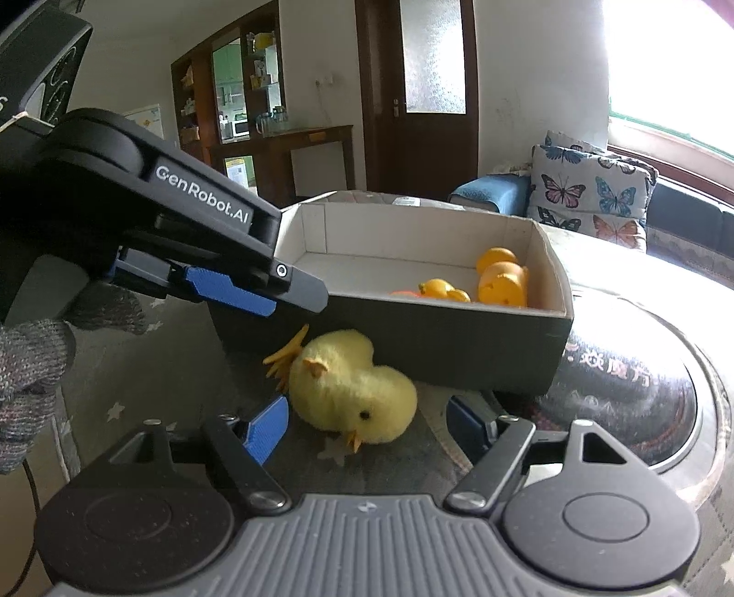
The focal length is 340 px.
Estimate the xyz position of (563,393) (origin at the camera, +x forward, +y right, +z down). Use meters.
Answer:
(0.226, 0.151, 0.056)

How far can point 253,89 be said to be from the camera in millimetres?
2665

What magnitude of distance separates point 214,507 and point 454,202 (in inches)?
52.94

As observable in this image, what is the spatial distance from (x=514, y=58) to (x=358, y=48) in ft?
3.635

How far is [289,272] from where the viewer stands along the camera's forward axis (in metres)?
0.146

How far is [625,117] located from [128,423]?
2.838 metres

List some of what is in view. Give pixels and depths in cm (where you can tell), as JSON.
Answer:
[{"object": "round black glass plate", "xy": [642, 391]}, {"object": "yellow plush chick", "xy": [353, 391], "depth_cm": 18.1}]

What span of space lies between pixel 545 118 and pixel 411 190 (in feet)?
3.833

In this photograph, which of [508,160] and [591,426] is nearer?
[591,426]

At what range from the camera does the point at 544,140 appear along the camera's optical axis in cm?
152.8

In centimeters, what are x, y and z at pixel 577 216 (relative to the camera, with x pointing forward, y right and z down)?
(126.2, 94.6, -46.4)

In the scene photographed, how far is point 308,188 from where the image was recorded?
9.081 feet

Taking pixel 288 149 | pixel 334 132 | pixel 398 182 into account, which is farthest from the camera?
pixel 398 182

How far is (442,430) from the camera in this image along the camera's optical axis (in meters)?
0.209

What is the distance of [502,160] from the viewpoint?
173.7 centimetres

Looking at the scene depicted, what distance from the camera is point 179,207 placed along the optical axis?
0.259 ft

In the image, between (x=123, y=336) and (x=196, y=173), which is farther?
(x=123, y=336)

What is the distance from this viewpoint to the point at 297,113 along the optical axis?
2.407 m
